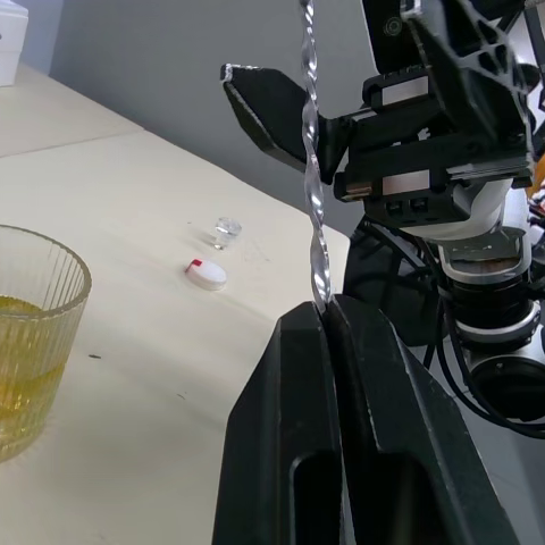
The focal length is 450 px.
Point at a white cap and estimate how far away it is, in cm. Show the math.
Position in the image: (206, 273)
Opposite edges: (189, 265), (225, 284)
Span in the image = sqrt((225 - 189)^2 + (284 - 265)^2) = 41 px
Actual span: about 3.9 cm
Distance = focal length * actual span / span in the image = 450 * 3.9 / 41 = 42.8 cm
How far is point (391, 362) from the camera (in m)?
0.07
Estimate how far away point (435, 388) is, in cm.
6.7
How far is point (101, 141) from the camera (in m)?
0.63
